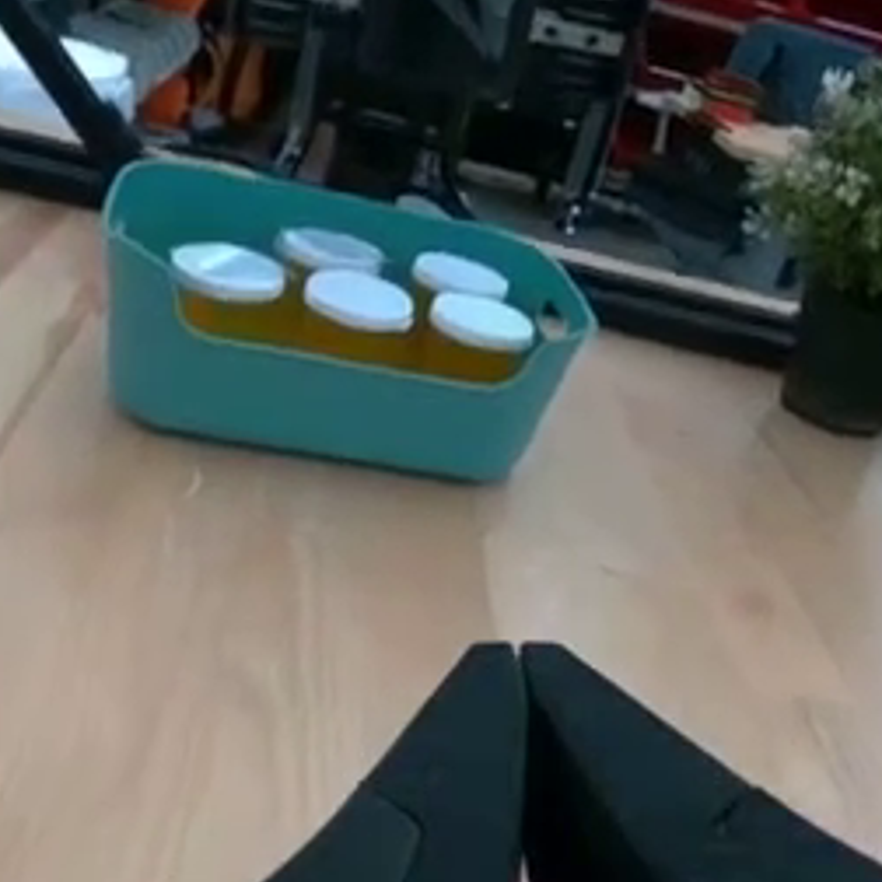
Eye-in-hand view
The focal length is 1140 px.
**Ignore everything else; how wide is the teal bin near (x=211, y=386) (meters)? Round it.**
0.18

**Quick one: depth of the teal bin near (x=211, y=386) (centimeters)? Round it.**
45

